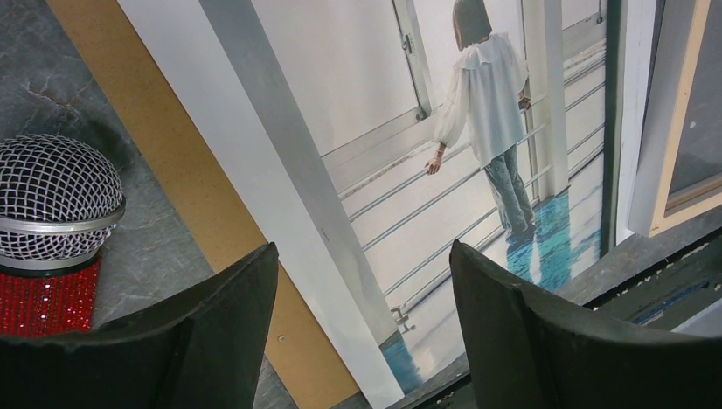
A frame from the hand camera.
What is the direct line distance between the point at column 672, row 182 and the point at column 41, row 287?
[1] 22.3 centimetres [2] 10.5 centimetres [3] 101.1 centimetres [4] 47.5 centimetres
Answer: [4]
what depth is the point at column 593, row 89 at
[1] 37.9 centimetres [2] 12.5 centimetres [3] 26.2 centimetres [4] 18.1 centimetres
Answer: [3]
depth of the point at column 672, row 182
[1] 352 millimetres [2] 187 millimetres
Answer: [1]
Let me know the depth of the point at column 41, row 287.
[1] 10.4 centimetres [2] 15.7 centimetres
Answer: [2]
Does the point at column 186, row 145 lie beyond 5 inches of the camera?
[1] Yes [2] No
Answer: [1]
